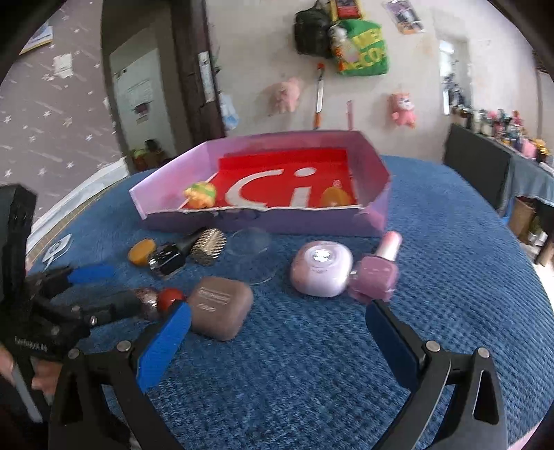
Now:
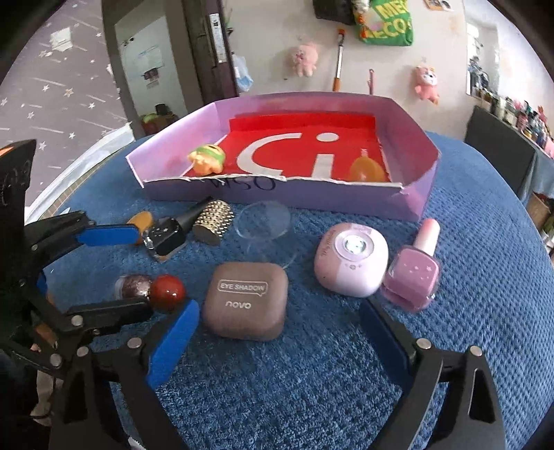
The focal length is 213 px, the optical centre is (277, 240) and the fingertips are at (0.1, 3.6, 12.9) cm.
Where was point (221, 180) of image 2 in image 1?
[213, 212]
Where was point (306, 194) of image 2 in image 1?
[284, 221]
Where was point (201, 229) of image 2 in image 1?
[198, 252]
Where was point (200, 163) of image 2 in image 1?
[195, 199]
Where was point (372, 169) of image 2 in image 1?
[339, 196]
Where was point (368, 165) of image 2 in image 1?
[336, 193]
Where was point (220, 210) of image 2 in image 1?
[214, 236]
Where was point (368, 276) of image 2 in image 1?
[334, 279]
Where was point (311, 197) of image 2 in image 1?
[289, 223]
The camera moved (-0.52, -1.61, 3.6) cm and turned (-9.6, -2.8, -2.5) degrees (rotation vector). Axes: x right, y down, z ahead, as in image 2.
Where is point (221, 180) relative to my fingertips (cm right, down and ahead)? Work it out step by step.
Same point in image 1: (213, 212)
Lens distortion: small
Corrected for the turn = (213, 212) rotated by (9.6, 2.8, 2.5) degrees = (224, 173)
Shift in y = 173 - 180 = -7 px, too small to triangulate
Estimated depth: about 17.1 cm
Right of the camera: about -4.8 cm
Down from the camera: about -5.1 cm
From the fingertips = (right, down, depth) - fingertips = (-4.8, -5.1, 17.1) - (0.1, 3.6, 12.9) = (-4.9, -8.7, 4.2) cm
Between the fingers? no
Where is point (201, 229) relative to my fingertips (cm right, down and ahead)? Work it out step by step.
Same point in image 1: (198, 252)
Lens distortion: too large to triangulate
Estimated depth: about 16.0 cm
Right of the camera: about -6.0 cm
Down from the camera: about -0.8 cm
From the fingertips = (right, down, depth) - fingertips = (-6.0, -0.8, 16.0) - (0.1, 3.6, 12.9) = (-6.1, -4.4, 3.1) cm
Between the fingers? no
